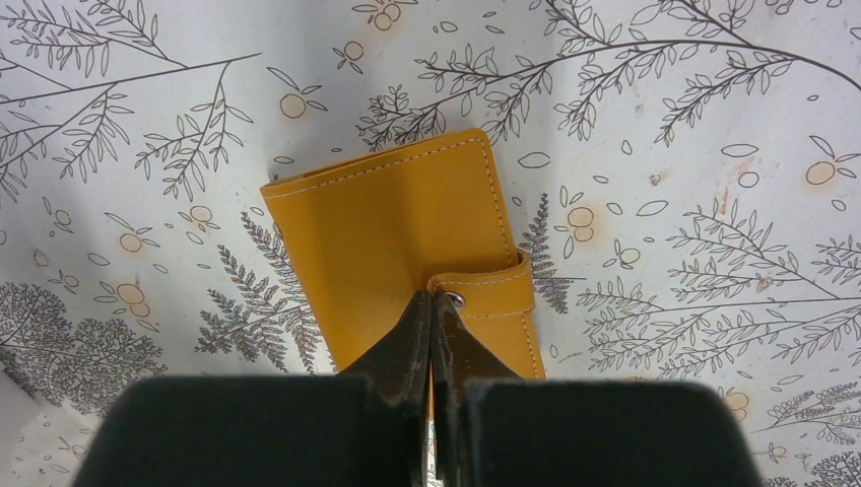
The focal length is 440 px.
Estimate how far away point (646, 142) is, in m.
0.14
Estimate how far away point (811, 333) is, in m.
0.17
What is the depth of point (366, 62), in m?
0.14
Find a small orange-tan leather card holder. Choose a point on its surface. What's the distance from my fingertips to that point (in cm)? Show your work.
Where the fingertips would meet: pixel (432, 302), depth ≈ 14.9 cm
Small orange-tan leather card holder: pixel (393, 218), depth ≈ 14.4 cm
Forward = object depth - fingertip depth = 14.4 - 14.9 = -0.5 cm
Right of the fingertips ≈ -1.3 cm
Down from the fingertips ≈ -2.8 cm
Distance = √(forward² + right² + down²) = √((-0.5)² + (-1.3)² + (-2.8)²) = 3.1 cm
